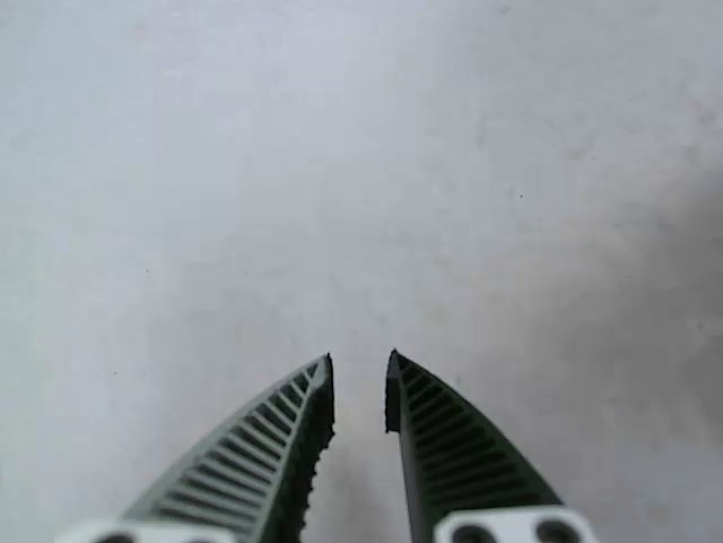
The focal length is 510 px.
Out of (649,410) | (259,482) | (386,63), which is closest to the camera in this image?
(259,482)

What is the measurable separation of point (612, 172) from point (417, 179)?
0.07 metres

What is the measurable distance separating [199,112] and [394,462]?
0.18 metres

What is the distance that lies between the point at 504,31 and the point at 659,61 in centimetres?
6.2

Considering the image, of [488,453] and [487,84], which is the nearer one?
[488,453]

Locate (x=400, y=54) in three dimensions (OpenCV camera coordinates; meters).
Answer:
(0.023, -0.094, 0.231)

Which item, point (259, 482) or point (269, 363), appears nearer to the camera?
point (259, 482)

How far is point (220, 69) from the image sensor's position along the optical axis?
25.3cm

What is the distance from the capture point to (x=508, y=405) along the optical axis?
179 millimetres

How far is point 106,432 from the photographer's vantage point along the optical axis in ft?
0.70

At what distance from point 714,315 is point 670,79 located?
92 millimetres

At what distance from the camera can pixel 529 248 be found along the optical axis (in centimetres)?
19.3

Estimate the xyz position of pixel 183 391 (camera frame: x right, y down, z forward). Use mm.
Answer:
(-68, 52, 210)

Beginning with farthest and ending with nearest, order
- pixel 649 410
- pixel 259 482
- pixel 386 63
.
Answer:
pixel 386 63
pixel 649 410
pixel 259 482

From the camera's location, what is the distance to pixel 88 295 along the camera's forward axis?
0.23 m

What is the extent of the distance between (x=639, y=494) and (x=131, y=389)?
192 mm

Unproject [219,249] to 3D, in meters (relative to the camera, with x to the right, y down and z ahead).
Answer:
(-0.057, -0.007, 0.226)

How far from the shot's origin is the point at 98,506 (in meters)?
0.21

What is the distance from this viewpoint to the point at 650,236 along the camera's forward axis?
0.602 ft

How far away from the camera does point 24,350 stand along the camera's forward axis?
0.771ft

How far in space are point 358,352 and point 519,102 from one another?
12.1 centimetres

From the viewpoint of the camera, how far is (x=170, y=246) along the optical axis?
23.2 centimetres
